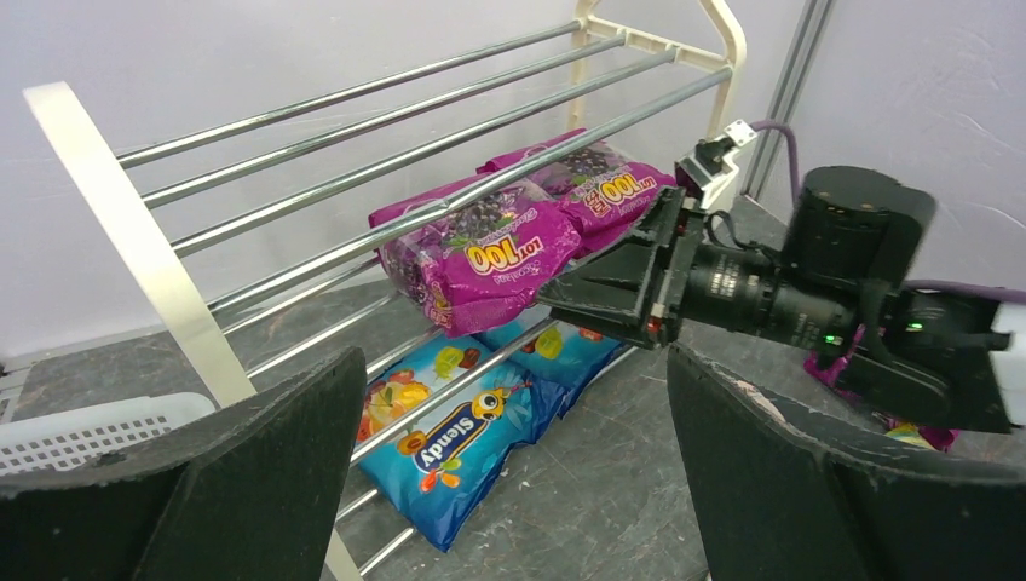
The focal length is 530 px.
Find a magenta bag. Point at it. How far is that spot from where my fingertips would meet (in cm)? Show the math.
Where the fingertips would meet: pixel (514, 358), depth ≈ 14.9 cm
Magenta bag: pixel (468, 265), depth ≈ 40.7 cm
Ahead = object depth − fingertip depth = 40.7 − 14.9 = 25.8 cm
Right of the fingertips ≈ -3.9 cm
Down from the fingertips ≈ -4.0 cm
Total distance = √(ahead² + right² + down²) = √(25.8² + (-3.9)² + (-4.0)²) = 26.4 cm
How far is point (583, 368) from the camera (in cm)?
58.4
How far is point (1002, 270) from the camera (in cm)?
63.6
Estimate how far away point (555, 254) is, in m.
0.43
